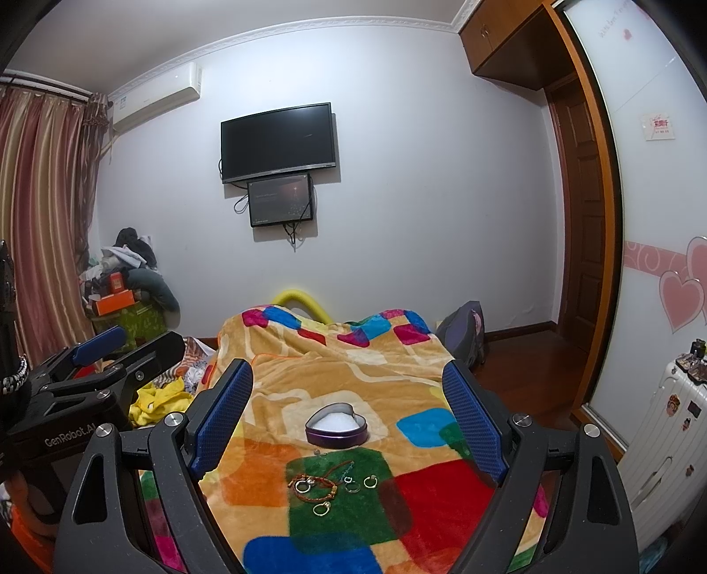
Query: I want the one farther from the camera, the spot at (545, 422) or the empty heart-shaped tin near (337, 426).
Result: The farther one is the spot at (545, 422).
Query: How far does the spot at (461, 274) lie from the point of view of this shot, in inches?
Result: The depth is 68.1 inches.
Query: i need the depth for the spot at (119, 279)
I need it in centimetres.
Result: Estimated at 127.8 centimetres.
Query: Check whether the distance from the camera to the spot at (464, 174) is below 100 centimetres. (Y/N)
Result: N
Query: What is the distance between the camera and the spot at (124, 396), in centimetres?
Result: 8.2 centimetres from the camera.
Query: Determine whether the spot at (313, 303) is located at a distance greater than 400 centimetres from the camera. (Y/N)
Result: N
